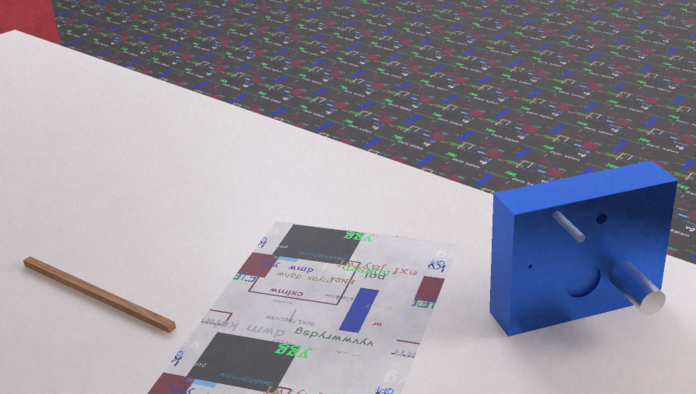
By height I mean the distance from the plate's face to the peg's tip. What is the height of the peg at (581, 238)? 41 millimetres
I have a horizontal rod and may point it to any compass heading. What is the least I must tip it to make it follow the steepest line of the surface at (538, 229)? 90°
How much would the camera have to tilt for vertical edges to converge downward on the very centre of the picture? 60°
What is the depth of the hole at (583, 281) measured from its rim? 4 millimetres
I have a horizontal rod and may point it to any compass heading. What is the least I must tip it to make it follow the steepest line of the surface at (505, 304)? 90°
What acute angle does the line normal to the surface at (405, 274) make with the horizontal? 90°
